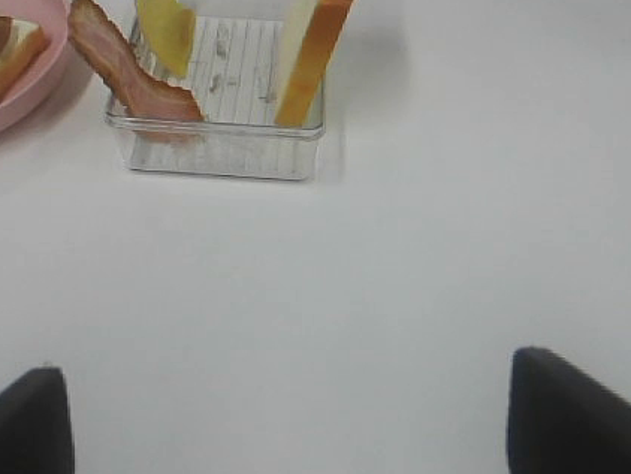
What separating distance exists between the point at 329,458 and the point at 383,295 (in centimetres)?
10.0

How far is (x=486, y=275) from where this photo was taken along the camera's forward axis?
43.5 centimetres

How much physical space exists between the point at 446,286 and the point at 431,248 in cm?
2.7

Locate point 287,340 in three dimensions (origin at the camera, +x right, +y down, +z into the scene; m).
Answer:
(-0.015, 0.055, 0.401)

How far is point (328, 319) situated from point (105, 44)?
20.7cm

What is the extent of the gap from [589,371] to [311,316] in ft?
0.481

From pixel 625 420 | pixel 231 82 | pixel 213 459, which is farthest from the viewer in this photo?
pixel 231 82

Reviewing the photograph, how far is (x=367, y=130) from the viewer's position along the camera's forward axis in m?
0.507

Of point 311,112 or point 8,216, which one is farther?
point 311,112

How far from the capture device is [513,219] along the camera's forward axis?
46.4 cm

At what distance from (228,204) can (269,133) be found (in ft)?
0.172

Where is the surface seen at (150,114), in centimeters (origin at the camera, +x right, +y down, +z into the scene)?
(-10.1, -7.5, 45.0)

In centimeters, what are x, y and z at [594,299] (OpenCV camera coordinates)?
(15.5, 3.5, 42.9)

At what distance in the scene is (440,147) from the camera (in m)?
0.500

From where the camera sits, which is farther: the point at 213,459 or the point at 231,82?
the point at 231,82

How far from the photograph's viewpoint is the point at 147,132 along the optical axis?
0.448 meters

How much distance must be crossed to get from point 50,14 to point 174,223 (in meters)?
0.216

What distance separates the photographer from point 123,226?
44.4 centimetres

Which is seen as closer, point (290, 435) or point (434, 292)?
point (290, 435)

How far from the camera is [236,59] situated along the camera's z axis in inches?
21.59

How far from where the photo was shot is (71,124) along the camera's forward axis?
1.626 ft

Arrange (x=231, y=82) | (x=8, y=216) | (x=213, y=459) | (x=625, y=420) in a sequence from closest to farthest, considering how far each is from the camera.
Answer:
(x=625, y=420) → (x=213, y=459) → (x=8, y=216) → (x=231, y=82)

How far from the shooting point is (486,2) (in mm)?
605
